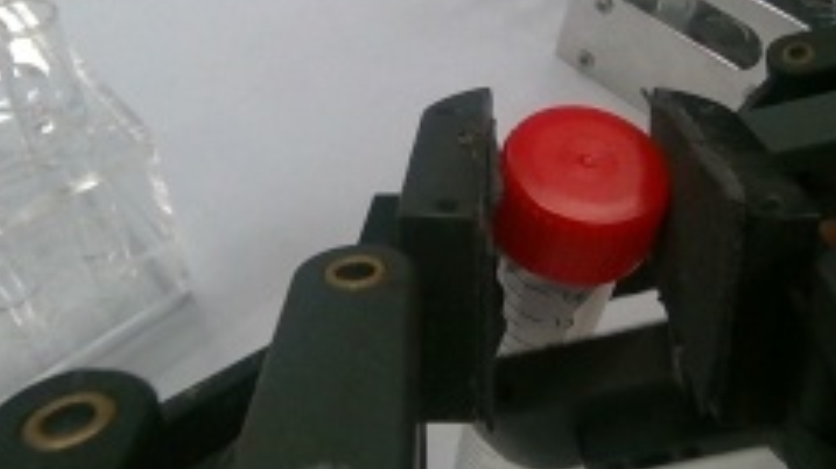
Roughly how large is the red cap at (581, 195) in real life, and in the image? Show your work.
True size ≈ 2.2 cm
Opposite edges: (572, 280), (592, 110)
Size in the image = √((592 − 572)² + (280 − 110)²) = 171 px
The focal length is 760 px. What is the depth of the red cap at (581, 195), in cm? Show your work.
Distance = focal length × true size / size in the image = 760 × 2.2 / 171 = 9.8 cm
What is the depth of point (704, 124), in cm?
9.5
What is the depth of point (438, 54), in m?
0.336
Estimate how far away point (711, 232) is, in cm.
8.0
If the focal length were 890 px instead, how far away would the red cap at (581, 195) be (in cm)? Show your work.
Distance = focal length × true size / size in the image = 890 × 2.2 / 171 = 11.5 cm
